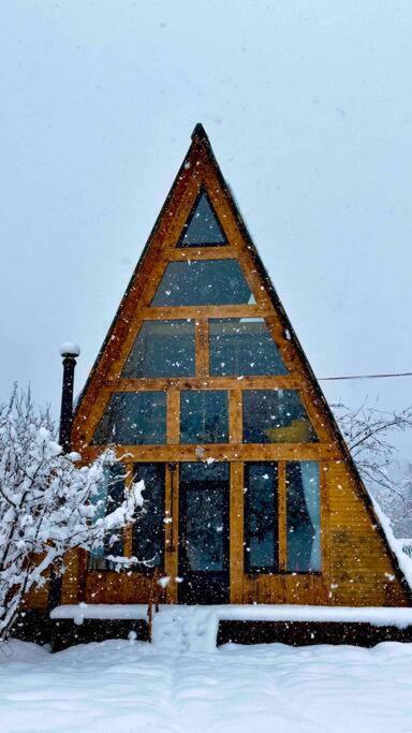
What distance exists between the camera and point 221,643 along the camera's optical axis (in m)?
9.22

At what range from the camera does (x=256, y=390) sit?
1023cm

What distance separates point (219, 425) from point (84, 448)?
2.34 metres

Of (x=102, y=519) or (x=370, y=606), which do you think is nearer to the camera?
(x=102, y=519)

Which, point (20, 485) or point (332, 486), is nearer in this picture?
point (20, 485)

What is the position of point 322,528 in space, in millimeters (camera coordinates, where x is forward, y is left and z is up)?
(9680, -1880, -2616)

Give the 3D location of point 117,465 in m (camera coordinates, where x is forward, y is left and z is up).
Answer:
(10.33, 1.53, -1.70)

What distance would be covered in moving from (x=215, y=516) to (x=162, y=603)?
5.27 feet

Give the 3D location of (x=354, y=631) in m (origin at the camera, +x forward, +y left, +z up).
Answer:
(9.12, -2.26, -4.03)

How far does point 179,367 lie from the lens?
10469 millimetres

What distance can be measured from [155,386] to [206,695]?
541cm

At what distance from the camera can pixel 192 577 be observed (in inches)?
385

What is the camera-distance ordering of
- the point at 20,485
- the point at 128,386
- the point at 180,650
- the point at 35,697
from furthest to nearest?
the point at 128,386
the point at 180,650
the point at 20,485
the point at 35,697

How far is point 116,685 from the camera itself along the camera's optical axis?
6.08 meters

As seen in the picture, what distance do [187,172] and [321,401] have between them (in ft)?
15.4

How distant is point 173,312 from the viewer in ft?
34.6

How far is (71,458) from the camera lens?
817cm

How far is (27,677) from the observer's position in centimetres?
630

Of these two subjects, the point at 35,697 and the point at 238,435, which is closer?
the point at 35,697

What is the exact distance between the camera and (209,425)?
10219 millimetres

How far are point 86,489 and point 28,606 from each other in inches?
132

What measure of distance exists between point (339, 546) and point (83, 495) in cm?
428

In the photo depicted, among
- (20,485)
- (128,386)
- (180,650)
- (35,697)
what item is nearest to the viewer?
(35,697)
